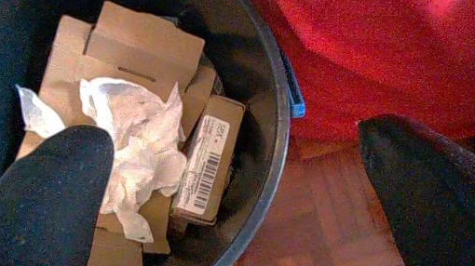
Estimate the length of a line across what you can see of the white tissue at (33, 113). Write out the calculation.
Physical size ~ 3.0 cm
Edge pixels: (25, 123), (44, 102)
Apparent size = sqrt((44 - 25)**2 + (123 - 102)**2) = 28 px
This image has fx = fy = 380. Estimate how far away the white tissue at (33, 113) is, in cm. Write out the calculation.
Distance = focal length * physical size / apparent size = 380 * 3.0 / 28 = 40.7 cm
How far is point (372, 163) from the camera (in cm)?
9.8
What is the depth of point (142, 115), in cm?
38.8
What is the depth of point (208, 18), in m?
0.35
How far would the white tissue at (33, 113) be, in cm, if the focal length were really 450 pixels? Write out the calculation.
Distance = focal length * physical size / apparent size = 450 * 3.0 / 28 = 48.2 cm
